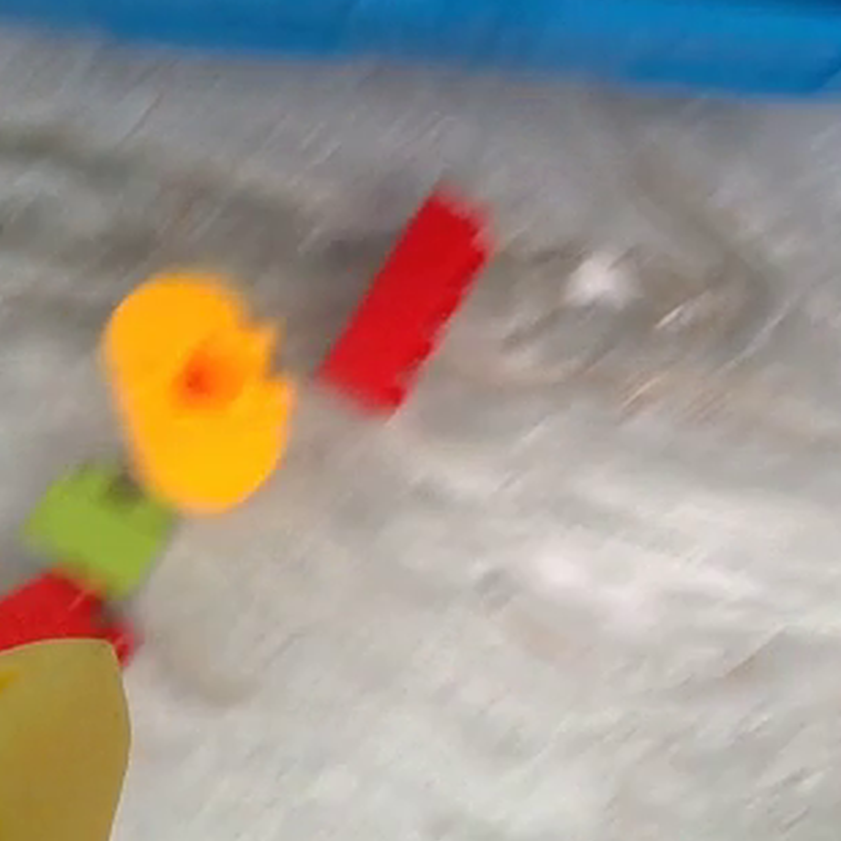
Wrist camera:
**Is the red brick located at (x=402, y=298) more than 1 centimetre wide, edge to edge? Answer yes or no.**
yes

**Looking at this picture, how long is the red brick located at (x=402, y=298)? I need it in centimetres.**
6.5

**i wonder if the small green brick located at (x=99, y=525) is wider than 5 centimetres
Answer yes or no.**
no

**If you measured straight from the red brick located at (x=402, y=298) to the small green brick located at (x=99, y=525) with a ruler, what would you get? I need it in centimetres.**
9.9

